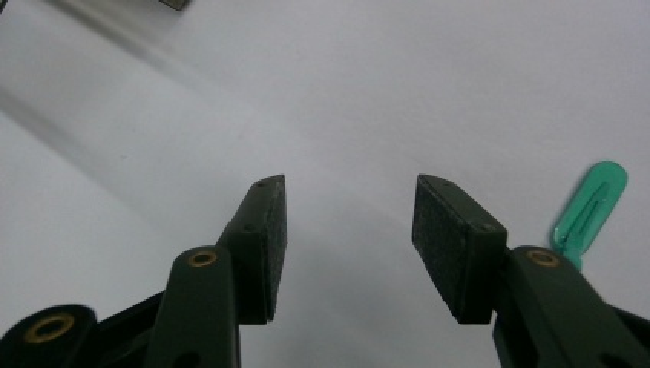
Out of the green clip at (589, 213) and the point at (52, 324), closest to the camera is the point at (52, 324).
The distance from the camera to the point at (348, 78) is 169mm.
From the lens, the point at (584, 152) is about 148mm away.
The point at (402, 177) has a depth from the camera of 158mm.
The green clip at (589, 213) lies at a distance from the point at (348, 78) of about 124mm.
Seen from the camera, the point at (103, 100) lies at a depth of 188mm.
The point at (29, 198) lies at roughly 186mm from the camera.
